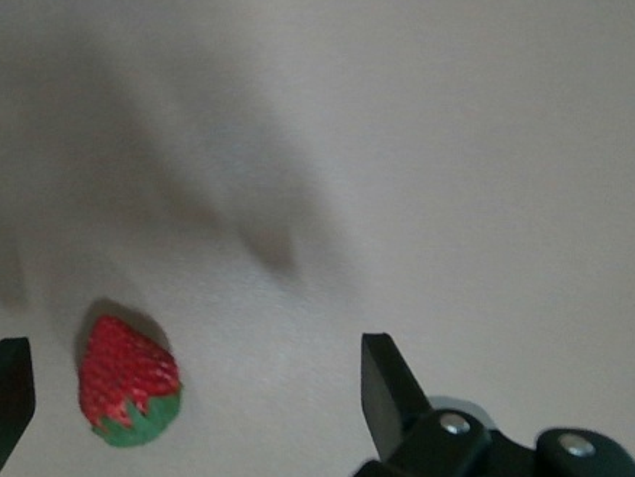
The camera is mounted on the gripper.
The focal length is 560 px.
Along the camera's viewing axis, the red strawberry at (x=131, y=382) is 0.162m out.
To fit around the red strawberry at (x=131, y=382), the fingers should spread 0.032m.
